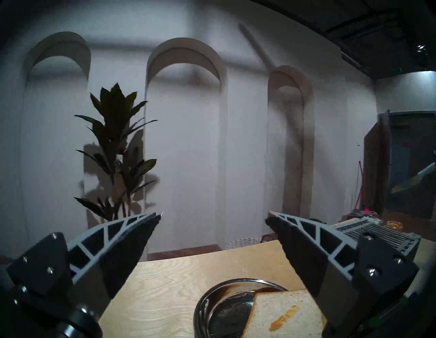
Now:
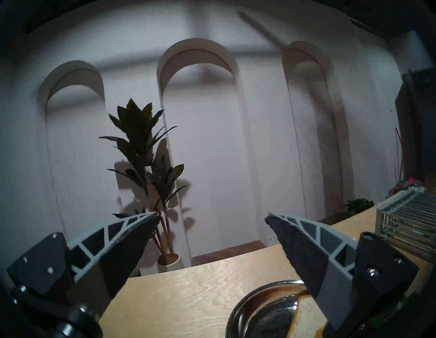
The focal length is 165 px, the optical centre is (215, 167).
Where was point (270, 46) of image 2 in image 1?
[260, 64]
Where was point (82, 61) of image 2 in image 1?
[76, 33]
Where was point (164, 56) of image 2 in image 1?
[157, 49]
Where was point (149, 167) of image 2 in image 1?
[121, 156]
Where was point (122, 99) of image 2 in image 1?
[107, 82]
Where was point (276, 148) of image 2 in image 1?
[247, 161]
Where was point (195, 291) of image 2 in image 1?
[162, 282]
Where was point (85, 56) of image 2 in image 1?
[79, 30]
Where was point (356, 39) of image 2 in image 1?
[342, 73]
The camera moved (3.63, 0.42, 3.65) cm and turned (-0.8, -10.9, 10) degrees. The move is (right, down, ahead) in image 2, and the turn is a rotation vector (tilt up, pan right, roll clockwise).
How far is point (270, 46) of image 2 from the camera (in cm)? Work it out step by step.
In image 1: (260, 64)
Lens distortion: too large to triangulate
Estimated depth ≈ 160.7 cm
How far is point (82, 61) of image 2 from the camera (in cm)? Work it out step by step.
In image 1: (76, 33)
Lens distortion: too large to triangulate
Estimated depth ≈ 128.4 cm
